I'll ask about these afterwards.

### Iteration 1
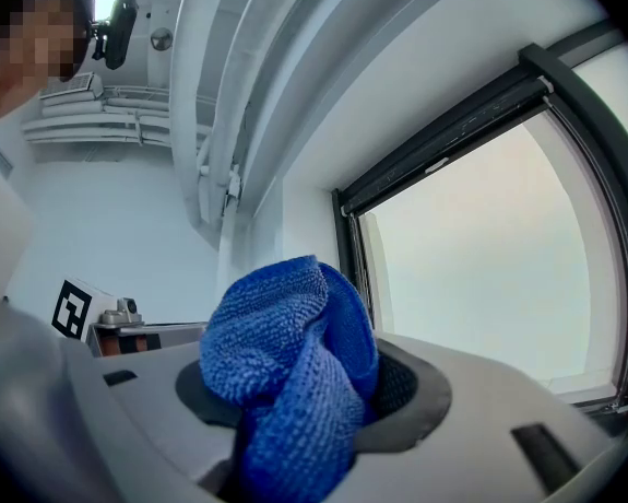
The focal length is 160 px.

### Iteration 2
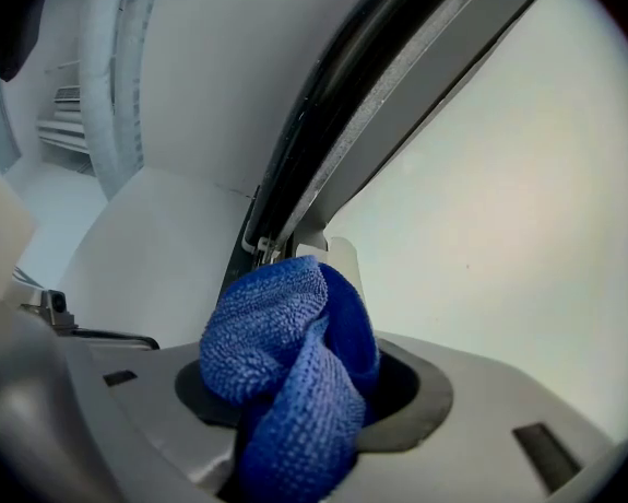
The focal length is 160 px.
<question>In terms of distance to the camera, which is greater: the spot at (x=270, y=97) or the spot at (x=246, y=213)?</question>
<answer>The spot at (x=246, y=213)</answer>
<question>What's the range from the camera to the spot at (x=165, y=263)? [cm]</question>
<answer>18.5 centimeters</answer>
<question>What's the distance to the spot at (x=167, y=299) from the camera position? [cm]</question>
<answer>16.7 centimeters</answer>
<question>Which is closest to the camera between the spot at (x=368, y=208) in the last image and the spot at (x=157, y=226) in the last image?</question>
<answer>The spot at (x=368, y=208) in the last image</answer>
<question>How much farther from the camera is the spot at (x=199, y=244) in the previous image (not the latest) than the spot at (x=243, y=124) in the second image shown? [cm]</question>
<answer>119.5 centimeters</answer>
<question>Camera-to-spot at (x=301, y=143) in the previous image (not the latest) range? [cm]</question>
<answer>52.0 centimeters</answer>
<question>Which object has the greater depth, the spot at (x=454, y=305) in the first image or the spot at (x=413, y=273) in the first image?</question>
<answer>The spot at (x=413, y=273) in the first image</answer>
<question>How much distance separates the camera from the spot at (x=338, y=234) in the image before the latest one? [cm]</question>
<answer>72.0 centimeters</answer>
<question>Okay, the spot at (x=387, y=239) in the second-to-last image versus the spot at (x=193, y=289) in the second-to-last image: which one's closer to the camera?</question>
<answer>The spot at (x=387, y=239) in the second-to-last image</answer>
